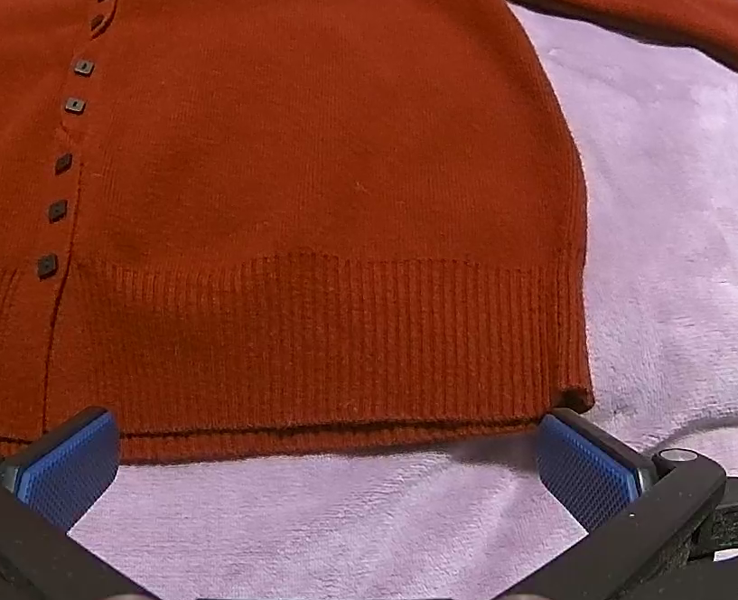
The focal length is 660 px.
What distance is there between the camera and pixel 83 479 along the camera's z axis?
108 millimetres

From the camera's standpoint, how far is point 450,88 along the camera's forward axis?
1.044ft

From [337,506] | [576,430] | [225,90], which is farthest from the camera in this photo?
[225,90]

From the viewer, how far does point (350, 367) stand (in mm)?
244

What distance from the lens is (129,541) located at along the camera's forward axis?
21.8 centimetres

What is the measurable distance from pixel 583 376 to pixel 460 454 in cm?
5.5

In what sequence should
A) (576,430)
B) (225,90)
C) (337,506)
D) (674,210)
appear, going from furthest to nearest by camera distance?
(225,90)
(674,210)
(337,506)
(576,430)

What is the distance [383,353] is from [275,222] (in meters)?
0.07

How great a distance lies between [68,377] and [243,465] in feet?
0.25

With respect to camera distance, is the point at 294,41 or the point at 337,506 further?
the point at 294,41

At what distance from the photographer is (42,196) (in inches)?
10.68

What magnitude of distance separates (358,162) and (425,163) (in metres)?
0.03

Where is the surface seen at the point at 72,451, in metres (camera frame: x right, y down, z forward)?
(-0.049, 0.026, 0.104)

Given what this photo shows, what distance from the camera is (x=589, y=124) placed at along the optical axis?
0.31 m

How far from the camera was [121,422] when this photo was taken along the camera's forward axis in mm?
235

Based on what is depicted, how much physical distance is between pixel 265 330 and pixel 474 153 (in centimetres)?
12.4

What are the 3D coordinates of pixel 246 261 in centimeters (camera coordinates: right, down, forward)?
(-4.7, -1.5, 25.8)

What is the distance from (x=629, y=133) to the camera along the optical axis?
30.6 cm

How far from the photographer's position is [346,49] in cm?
33.1

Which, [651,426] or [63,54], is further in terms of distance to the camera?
[63,54]

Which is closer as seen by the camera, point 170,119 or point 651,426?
point 651,426

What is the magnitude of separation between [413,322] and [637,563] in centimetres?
18.4

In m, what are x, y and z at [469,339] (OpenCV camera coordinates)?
(0.037, 0.014, 0.246)
